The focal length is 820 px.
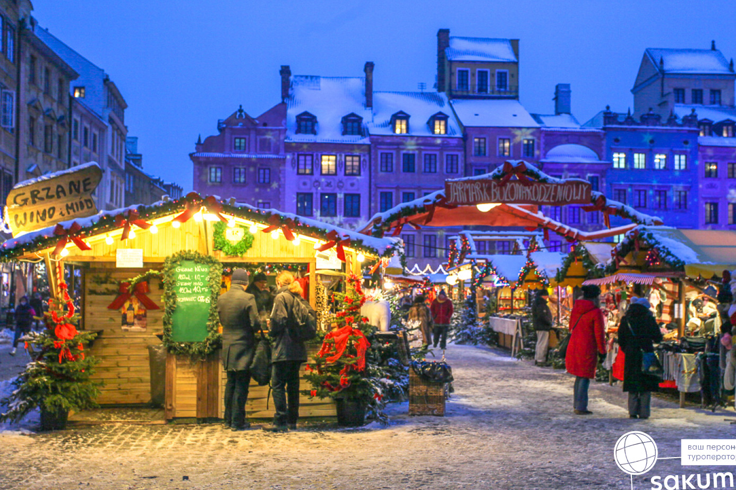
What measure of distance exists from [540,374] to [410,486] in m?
10.9

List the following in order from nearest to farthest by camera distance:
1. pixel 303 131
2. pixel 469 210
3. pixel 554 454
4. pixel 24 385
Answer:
pixel 554 454 < pixel 24 385 < pixel 469 210 < pixel 303 131

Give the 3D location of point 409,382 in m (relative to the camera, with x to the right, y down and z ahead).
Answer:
(0.57, 1.89, 11.22)

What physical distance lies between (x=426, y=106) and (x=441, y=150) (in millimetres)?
4181

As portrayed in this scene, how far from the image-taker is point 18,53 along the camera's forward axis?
34.8 m

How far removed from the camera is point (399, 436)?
9.27m

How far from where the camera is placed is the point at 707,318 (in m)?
12.8

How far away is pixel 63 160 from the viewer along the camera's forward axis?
1631 inches

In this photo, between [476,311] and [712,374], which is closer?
[712,374]

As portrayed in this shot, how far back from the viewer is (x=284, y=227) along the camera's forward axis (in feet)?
33.0

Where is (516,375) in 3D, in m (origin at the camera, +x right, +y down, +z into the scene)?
(3.03, 2.67, 16.69)

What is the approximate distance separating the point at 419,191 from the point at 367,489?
4607cm

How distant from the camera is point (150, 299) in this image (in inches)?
453

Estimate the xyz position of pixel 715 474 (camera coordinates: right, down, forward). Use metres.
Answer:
(3.02, 1.99, 7.08)

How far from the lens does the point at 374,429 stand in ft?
32.1

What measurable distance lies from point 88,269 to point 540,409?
6.58 meters

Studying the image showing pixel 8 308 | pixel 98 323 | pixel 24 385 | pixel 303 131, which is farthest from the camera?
pixel 303 131

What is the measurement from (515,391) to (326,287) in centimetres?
439

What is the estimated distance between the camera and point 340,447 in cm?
853

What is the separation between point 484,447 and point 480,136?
148 ft

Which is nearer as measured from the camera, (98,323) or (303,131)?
(98,323)

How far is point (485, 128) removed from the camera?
172 ft

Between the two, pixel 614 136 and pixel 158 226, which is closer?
pixel 158 226
